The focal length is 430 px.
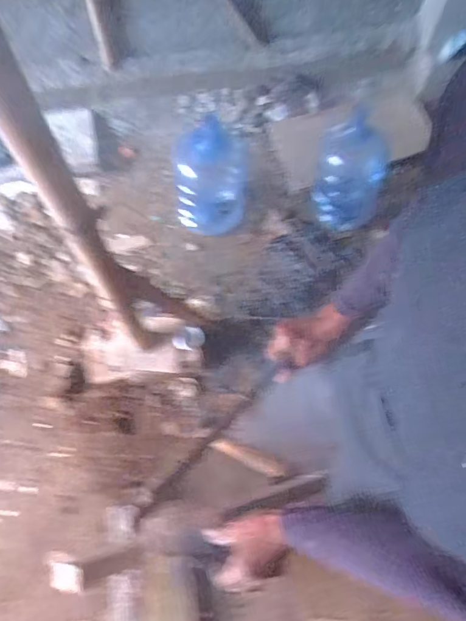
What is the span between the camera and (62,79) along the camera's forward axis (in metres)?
1.994

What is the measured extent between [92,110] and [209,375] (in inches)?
56.50

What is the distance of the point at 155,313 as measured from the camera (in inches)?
65.01

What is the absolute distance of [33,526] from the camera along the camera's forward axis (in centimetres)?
136.7

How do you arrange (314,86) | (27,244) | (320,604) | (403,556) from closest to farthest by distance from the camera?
(403,556)
(320,604)
(27,244)
(314,86)

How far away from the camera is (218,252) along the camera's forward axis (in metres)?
1.874

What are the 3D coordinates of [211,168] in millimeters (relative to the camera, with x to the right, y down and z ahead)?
(-86, -567, 1712)

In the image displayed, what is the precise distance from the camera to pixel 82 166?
2004 mm

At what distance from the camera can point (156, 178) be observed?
2.044 meters

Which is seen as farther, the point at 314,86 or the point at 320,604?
the point at 314,86

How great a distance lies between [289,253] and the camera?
185.6cm

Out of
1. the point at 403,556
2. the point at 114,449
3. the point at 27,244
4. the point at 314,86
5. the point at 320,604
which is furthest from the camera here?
the point at 314,86

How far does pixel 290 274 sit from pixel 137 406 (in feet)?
2.625

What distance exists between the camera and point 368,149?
1.709m

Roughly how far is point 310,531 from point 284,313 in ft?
3.846

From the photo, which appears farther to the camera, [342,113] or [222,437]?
[342,113]

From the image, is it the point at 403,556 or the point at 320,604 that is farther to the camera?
the point at 320,604

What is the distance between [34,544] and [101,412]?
1.452ft

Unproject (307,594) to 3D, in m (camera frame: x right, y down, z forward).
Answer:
(0.229, 0.872, 1.314)

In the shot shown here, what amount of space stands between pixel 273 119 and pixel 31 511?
1.945 m

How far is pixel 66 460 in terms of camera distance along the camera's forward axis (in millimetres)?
1476

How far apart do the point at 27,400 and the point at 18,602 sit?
619 millimetres

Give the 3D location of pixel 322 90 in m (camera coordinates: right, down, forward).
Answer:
(0.446, -1.094, 2.131)
